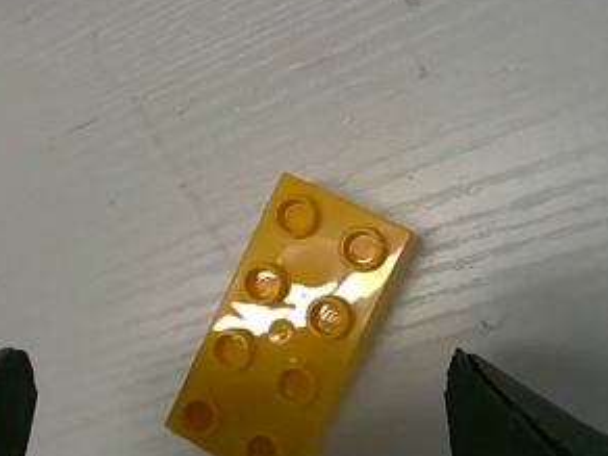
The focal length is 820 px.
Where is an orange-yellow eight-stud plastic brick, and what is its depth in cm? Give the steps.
Pixel: (317, 280)
Endpoints: (220, 300), (353, 365)
Size in pixels = sqrt((353 - 220)**2 + (365 - 300)**2) = 148 px
Physical size ~ 3.3 cm
Distance from the camera = focal length * physical size / size in pixels = 820 * 3.3 / 148 = 18.3 cm
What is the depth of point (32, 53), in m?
0.217
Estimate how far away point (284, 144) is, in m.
0.197
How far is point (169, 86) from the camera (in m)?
0.205
